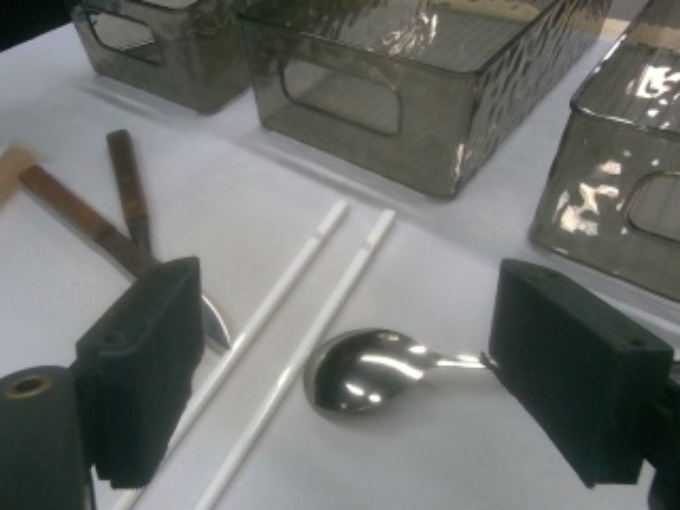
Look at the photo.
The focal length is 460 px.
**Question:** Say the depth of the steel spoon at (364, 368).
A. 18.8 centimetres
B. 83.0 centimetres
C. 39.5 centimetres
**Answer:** A.

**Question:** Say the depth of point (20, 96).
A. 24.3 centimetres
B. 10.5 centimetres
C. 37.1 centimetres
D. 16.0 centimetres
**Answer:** C.

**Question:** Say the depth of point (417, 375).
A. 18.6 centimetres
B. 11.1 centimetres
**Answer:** A.

